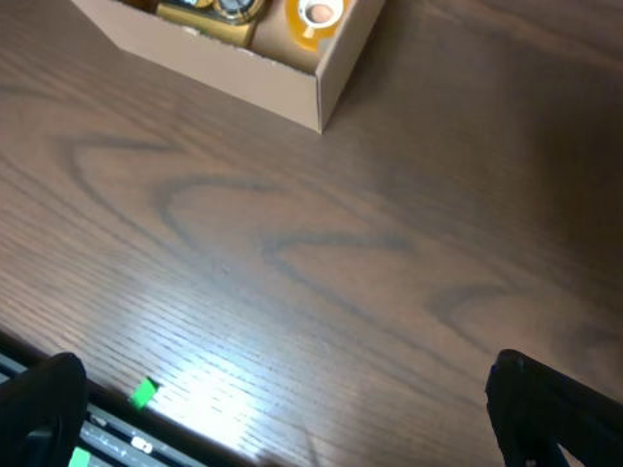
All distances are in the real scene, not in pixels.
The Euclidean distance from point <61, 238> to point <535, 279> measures 0.373 m.
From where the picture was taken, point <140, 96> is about 0.344 m away.
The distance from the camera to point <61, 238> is 0.335 m.
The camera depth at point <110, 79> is 0.346 m.
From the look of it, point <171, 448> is 0.302 m from the camera.
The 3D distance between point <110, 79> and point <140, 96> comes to 0.032 m.
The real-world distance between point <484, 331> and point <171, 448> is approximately 0.245 m.
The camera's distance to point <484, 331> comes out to 0.317 m.
